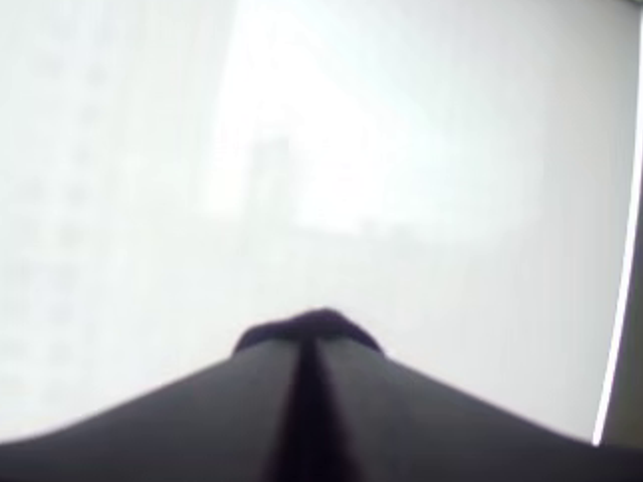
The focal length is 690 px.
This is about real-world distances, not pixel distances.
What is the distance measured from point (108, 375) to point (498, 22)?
0.78 metres

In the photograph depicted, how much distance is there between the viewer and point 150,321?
2.537ft

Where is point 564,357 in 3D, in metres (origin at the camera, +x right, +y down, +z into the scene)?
(0.437, 0.217, 1.179)

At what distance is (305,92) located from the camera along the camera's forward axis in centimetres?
85.6

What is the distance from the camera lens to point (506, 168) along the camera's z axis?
1.06 metres

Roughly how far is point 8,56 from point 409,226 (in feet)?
1.88

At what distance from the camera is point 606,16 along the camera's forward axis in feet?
3.87

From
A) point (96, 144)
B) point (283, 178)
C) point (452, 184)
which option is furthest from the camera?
point (452, 184)

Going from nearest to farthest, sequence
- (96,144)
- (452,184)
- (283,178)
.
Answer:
(96,144) → (283,178) → (452,184)

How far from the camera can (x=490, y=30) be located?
101.9 cm

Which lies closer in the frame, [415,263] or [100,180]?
[100,180]

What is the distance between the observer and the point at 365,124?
907mm

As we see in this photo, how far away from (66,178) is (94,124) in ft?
0.22

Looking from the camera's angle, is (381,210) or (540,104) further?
(540,104)

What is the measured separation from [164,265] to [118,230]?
6.9 cm

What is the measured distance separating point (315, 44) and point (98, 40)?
0.928ft

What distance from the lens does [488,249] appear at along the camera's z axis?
1.05 m

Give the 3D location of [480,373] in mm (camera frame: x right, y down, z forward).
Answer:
(253, 214, 1063)

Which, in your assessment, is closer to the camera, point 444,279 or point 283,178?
point 283,178

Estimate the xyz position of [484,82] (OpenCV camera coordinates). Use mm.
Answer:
(253, -241, 1019)

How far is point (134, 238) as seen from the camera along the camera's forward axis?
2.479ft

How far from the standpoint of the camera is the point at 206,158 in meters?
0.79

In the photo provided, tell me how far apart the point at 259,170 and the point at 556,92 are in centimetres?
57.8
